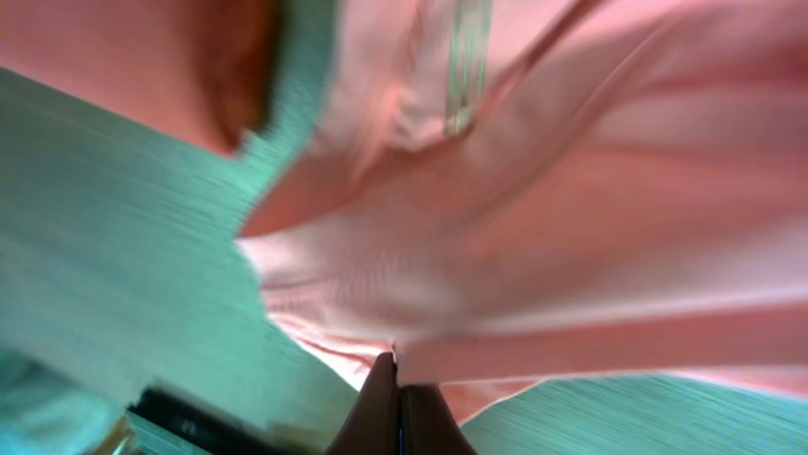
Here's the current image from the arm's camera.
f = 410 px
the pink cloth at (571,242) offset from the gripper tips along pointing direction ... 29 millimeters
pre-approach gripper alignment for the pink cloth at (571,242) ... right by 47 millimeters and up by 19 millimeters
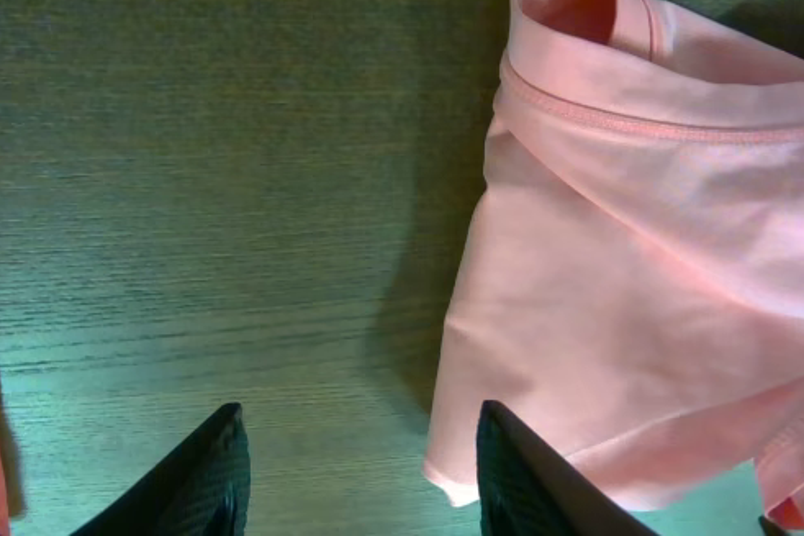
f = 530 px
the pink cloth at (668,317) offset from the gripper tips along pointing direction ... 77 millimeters
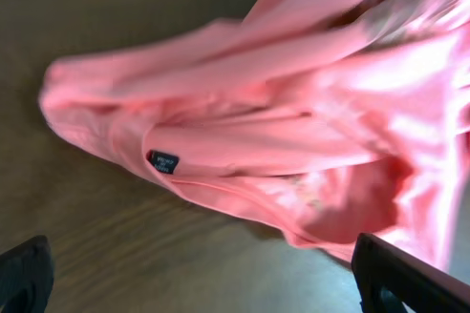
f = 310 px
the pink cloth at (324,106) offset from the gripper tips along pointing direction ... 139 millimeters
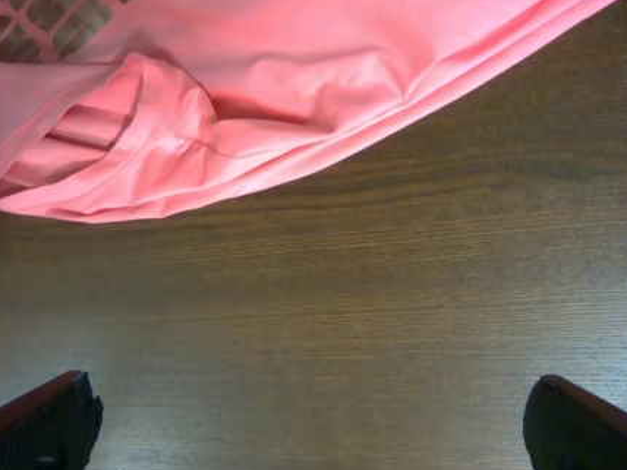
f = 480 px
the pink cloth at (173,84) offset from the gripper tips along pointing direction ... 241 millimeters
